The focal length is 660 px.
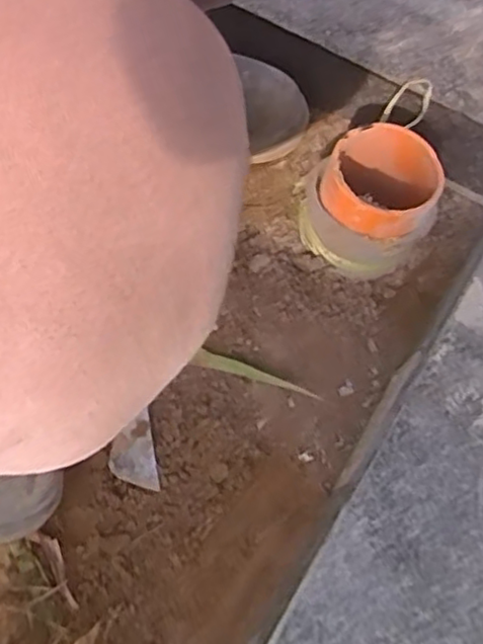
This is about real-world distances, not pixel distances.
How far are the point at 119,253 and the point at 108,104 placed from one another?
1.07 inches

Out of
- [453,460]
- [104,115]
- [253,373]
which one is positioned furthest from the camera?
[253,373]

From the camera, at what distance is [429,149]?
0.506 metres

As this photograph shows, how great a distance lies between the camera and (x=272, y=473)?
530 mm

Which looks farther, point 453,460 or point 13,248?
point 453,460

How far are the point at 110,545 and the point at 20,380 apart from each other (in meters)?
0.416

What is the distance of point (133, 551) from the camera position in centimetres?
50.9

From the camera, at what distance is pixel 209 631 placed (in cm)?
50.1

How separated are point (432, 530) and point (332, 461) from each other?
0.119m

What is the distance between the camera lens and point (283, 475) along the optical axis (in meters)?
0.532

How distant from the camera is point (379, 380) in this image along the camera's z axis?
22.59 inches

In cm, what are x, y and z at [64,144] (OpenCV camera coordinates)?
(-3.0, -3.1, 10.6)

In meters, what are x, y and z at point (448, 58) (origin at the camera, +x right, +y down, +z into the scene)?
(0.188, -0.244, 0.587)

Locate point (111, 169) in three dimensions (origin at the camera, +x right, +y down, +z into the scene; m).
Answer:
(-0.023, -0.027, 0.111)

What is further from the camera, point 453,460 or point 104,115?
point 453,460

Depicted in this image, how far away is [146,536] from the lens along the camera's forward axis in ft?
1.684

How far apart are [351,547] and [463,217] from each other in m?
0.351

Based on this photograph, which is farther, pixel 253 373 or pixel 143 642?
pixel 253 373

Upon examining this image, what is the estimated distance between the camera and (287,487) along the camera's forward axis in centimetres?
53.0

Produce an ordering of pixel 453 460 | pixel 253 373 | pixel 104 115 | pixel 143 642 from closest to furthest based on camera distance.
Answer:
pixel 104 115 → pixel 453 460 → pixel 143 642 → pixel 253 373

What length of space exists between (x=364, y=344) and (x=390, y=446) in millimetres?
145

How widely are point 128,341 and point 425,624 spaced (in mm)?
344

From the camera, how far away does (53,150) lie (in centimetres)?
10.5
